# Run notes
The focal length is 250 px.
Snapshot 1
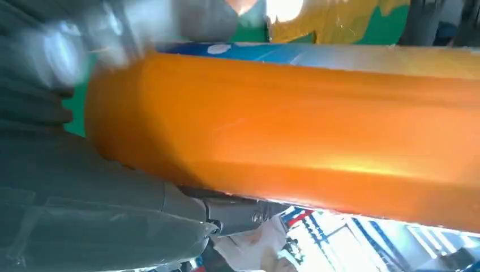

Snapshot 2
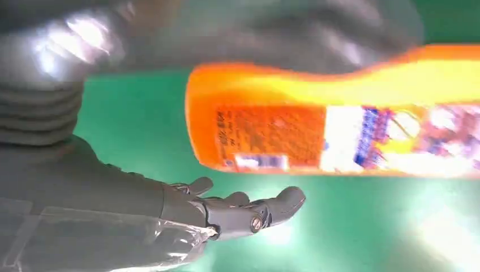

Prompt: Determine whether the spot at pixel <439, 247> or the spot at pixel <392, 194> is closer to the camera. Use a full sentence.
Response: Of the spot at pixel <439, 247> and the spot at pixel <392, 194>, nearest the camera position is the spot at pixel <392, 194>.

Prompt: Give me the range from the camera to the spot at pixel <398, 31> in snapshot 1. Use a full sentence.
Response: From where the picture was taken, the spot at pixel <398, 31> in snapshot 1 is about 0.682 m away.

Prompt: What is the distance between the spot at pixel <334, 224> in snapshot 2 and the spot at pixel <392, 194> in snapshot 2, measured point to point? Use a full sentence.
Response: distance from the spot at pixel <334, 224> in snapshot 2 to the spot at pixel <392, 194> in snapshot 2 is roughly 0.094 m

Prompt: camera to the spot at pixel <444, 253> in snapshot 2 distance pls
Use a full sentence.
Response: The camera is separated from the spot at pixel <444, 253> in snapshot 2 by 0.339 m.

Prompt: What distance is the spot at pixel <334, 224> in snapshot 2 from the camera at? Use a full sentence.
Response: From where the picture was taken, the spot at pixel <334, 224> in snapshot 2 is about 0.328 m away.

